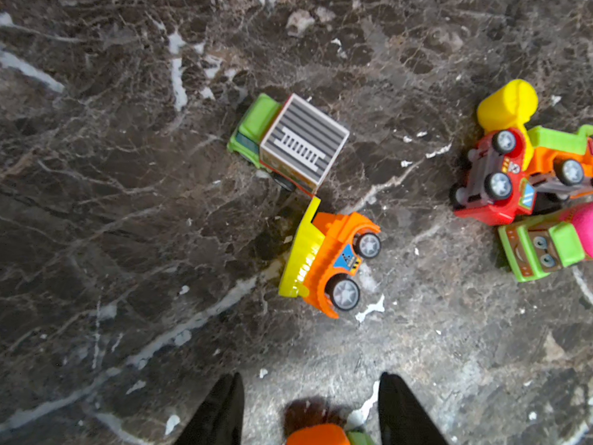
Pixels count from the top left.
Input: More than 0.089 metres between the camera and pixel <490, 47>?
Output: Yep.
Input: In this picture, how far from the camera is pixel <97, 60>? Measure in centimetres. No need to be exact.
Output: 16 centimetres.
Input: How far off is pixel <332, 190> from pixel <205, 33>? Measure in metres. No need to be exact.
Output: 0.10 metres.
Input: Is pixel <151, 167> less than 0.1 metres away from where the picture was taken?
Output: Nope.
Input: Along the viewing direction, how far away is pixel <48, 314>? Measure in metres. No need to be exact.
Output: 0.15 metres.
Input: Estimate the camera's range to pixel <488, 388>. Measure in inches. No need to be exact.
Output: 7 inches.
